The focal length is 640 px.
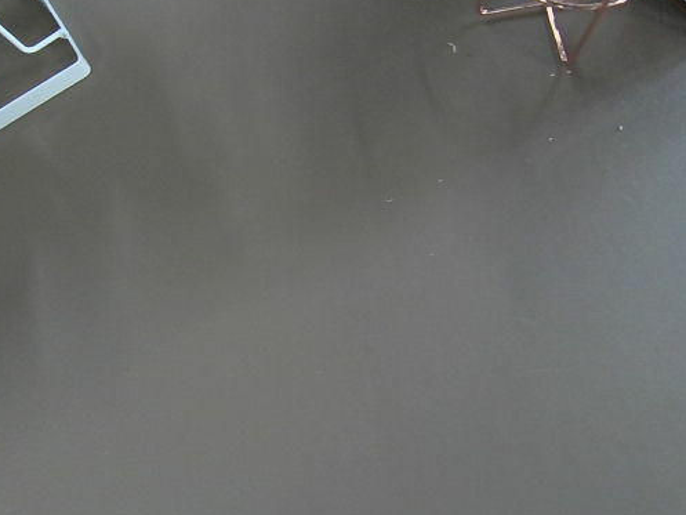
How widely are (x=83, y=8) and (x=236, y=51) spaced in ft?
0.357

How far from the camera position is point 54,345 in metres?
0.366

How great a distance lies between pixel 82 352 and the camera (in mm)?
365

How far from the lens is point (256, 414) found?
0.352 meters

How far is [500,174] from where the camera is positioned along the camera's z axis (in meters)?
0.383

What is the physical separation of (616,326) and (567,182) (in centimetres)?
8.6

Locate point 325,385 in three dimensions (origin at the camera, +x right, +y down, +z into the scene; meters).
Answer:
(-0.010, 0.072, 0.355)

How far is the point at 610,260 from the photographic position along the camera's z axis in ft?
1.206

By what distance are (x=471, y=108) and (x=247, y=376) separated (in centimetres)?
20.7

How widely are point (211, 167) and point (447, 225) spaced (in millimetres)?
146

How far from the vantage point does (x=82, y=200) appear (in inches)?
15.29

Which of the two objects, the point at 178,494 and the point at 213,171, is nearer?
the point at 178,494

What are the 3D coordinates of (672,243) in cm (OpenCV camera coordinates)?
(18.5, -0.8, 36.9)

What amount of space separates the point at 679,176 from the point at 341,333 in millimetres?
214

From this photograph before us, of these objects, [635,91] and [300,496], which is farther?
[635,91]

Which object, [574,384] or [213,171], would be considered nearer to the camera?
[574,384]

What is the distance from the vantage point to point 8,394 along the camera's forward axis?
360mm

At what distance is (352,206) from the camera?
0.381m

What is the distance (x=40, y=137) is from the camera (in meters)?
0.400

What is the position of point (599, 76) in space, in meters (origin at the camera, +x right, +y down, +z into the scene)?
(0.154, -0.108, 0.396)

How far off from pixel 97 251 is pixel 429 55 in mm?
236
